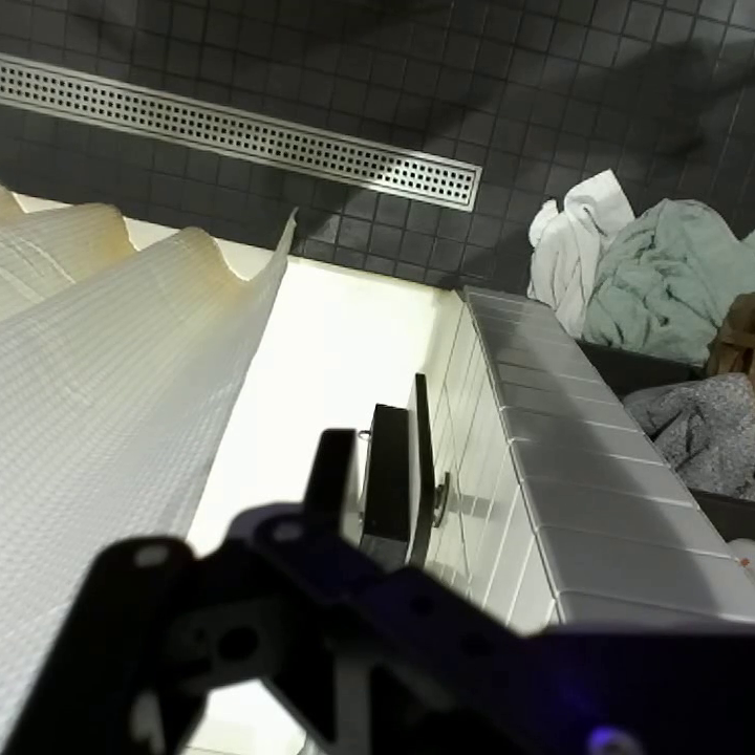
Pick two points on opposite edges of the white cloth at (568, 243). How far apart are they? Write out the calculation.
Physical span ≈ 12.2 cm
Edges: (530, 226), (599, 257)
Apparent span = √((599 − 530)² + (257 − 226)²) = 76 px
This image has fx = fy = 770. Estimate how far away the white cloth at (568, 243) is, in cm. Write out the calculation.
Depth = focal length × physical span ÷ apparent span = 770 × 12.2 ÷ 76 = 123.6 cm
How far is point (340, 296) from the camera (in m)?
1.302
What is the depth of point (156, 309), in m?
0.902
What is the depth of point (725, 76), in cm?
119.8
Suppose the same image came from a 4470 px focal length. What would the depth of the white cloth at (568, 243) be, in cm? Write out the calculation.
Depth = focal length × physical span ÷ apparent span = 4470 × 12.2 ÷ 76 = 717.6 cm
